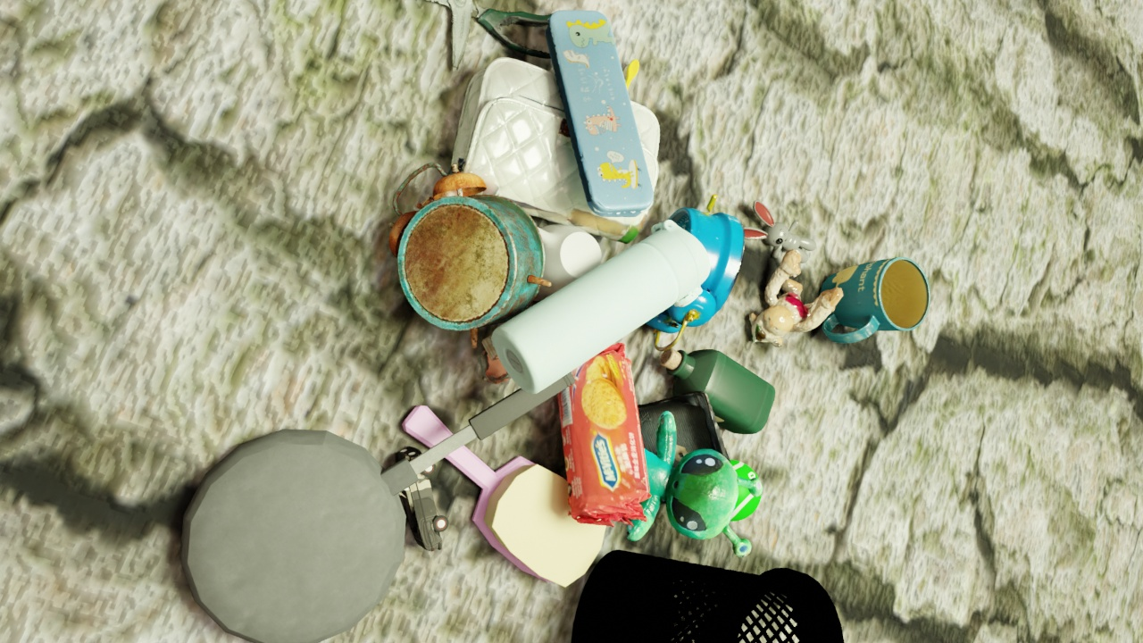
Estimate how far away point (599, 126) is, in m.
0.73
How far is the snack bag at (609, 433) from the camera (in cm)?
77.5
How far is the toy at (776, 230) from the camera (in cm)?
94.9
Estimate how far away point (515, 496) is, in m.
0.75
